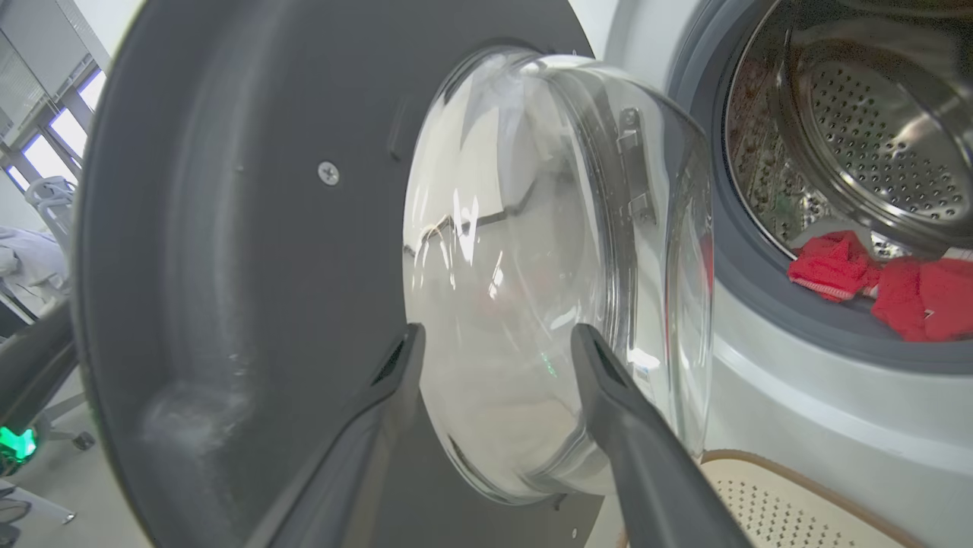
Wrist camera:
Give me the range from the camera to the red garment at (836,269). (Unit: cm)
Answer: 33.7
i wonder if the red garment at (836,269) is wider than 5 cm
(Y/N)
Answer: Y
